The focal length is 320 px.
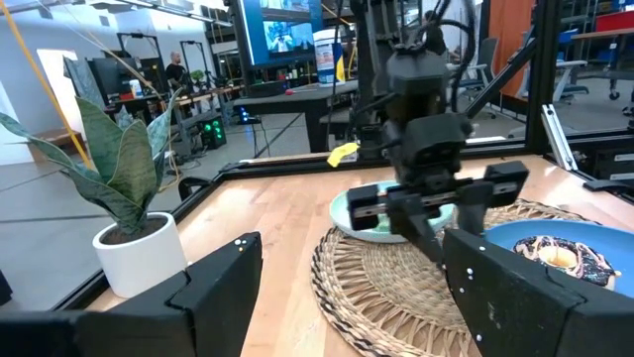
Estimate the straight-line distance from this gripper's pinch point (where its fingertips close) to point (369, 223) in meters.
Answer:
0.241

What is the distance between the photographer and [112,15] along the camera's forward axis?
416.8cm

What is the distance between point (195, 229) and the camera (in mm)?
556

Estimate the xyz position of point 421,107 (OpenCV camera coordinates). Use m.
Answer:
(0.108, -0.079, 0.341)

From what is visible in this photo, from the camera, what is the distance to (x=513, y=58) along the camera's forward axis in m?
0.633

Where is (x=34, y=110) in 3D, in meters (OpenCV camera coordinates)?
(-3.476, -0.864, 3.861)

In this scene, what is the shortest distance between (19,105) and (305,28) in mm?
4232

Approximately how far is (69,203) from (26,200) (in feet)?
2.555

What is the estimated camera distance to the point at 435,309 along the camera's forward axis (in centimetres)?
31.0

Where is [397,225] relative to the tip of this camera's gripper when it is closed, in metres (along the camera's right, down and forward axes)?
(0.070, 0.026, 0.221)

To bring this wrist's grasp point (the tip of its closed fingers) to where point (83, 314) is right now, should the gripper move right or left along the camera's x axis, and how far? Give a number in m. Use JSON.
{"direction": "left", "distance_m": 0.038}

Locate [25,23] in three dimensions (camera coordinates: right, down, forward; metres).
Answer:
(-3.393, -1.823, 3.669)

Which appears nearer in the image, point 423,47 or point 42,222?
point 423,47

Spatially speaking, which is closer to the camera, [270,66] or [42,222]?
[270,66]

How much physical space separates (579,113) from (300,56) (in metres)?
3.342

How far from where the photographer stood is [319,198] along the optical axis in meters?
0.615

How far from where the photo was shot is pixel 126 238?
1.308ft

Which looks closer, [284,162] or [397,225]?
[397,225]

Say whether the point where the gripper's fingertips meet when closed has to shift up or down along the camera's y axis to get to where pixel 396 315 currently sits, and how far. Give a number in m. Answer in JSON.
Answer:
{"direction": "down", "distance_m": 0.111}

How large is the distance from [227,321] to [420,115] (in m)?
0.317

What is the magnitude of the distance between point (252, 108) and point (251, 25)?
323 mm

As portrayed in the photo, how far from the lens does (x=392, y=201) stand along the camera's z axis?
31.3 centimetres

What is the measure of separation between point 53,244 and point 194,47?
128.04 inches

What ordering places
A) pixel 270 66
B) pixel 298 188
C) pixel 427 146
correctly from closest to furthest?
pixel 427 146, pixel 298 188, pixel 270 66

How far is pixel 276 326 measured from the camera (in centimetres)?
32.2

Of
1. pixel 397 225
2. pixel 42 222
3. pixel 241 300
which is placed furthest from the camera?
pixel 42 222

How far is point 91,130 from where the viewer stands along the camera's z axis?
334 mm
